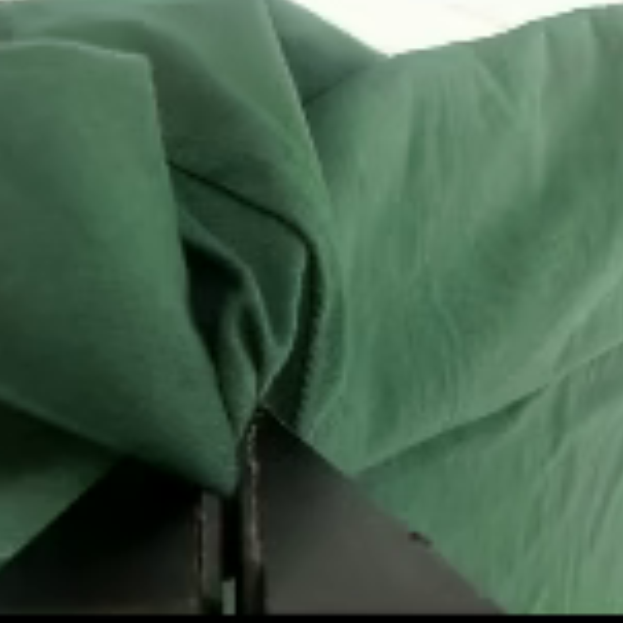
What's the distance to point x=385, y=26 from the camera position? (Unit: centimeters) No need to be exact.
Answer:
Point x=385, y=26 sits about 33 cm away.
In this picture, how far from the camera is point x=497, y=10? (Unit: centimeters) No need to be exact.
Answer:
Approximately 38 cm.
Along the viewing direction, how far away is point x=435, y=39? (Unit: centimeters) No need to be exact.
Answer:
Depth: 35 cm.
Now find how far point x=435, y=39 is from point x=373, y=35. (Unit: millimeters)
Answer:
Around 34 mm.
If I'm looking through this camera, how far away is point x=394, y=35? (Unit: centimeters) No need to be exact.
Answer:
Approximately 33 cm.
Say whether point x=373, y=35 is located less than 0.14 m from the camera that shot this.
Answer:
no
